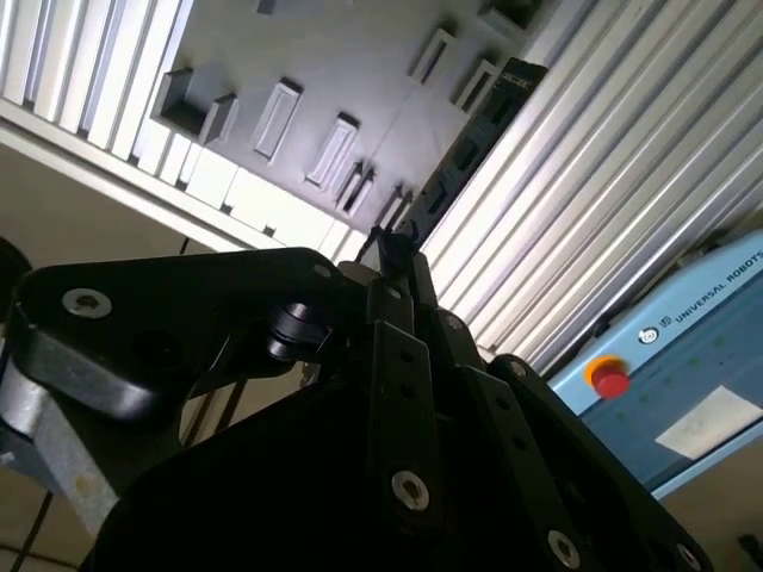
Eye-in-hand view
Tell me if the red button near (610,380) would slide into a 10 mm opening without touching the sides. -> no
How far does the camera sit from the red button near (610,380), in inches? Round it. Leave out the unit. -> 16
